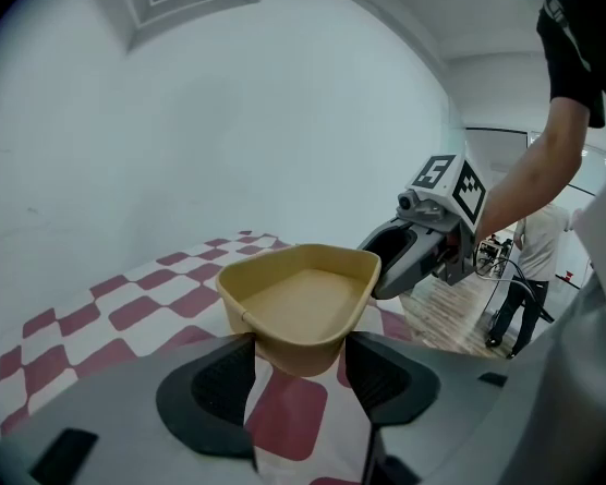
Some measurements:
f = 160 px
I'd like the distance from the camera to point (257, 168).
69.4cm
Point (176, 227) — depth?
60.3cm
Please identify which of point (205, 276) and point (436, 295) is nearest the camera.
Point (205, 276)
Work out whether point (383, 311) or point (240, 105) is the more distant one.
Point (240, 105)
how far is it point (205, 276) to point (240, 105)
70.9cm
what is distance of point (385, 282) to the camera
15.3cm
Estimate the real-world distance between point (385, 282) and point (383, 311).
17.7cm
